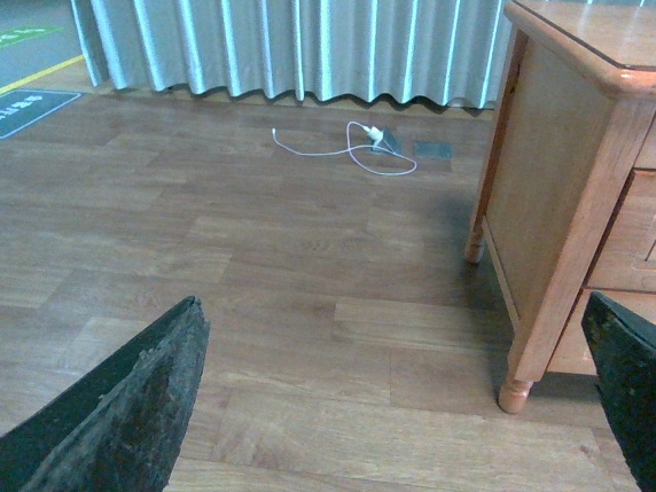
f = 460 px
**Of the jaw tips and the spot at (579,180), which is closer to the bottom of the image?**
the jaw tips

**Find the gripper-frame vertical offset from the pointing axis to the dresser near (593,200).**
down 13.9 cm

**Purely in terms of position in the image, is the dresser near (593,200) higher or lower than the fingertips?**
higher

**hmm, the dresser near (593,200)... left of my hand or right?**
right

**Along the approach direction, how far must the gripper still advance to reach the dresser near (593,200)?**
~32.9 cm

